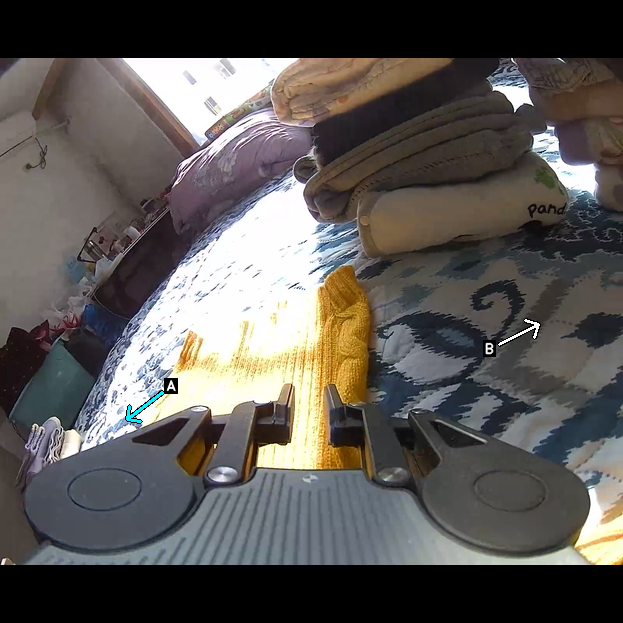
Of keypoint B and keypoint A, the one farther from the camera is keypoint A.
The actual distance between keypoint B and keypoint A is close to 493 millimetres.
